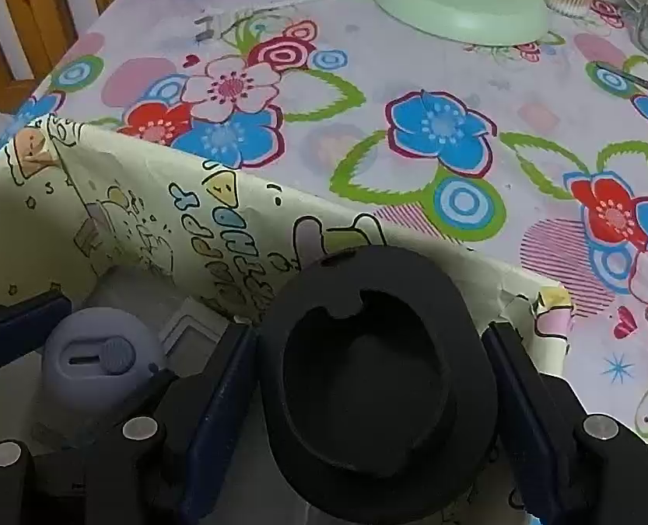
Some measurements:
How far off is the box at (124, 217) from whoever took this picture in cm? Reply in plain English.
It's about 17.4 centimetres away.
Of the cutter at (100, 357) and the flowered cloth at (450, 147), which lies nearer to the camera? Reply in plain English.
Going with the cutter.
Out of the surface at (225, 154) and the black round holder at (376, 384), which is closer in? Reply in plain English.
Closer: the black round holder at (376, 384)
